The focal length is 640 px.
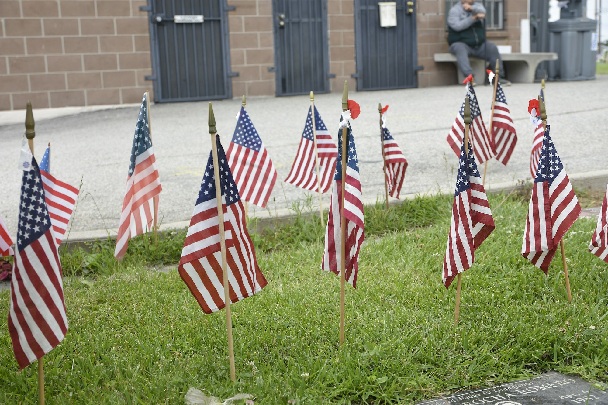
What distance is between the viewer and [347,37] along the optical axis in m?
15.9

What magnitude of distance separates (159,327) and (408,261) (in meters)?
1.84

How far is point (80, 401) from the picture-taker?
116 inches

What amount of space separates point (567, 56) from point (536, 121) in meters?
14.9

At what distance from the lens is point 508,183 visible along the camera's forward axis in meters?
6.27

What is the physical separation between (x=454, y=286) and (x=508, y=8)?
49.6 feet

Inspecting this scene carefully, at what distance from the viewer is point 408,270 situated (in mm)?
4395

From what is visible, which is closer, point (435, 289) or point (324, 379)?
point (324, 379)

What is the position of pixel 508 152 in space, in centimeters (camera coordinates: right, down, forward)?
(189, -46, 587)

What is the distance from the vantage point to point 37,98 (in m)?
14.0

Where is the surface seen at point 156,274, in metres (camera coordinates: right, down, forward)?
(-1.05, 0.51, 4.52)

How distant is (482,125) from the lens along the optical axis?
5.39m

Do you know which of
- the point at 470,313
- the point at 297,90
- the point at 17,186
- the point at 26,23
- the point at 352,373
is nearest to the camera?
the point at 352,373

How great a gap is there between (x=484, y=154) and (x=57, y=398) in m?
3.90

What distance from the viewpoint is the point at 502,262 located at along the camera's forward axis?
446 cm

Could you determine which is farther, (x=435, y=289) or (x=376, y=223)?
(x=376, y=223)

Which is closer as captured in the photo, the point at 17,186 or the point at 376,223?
the point at 376,223

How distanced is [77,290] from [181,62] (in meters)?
11.1

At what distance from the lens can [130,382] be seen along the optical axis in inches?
120

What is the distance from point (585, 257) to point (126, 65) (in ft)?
39.8

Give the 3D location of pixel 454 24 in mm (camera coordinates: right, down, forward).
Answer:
(3752, -4439, 15867)

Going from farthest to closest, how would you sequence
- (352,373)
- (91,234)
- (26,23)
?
(26,23)
(91,234)
(352,373)

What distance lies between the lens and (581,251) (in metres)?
4.49
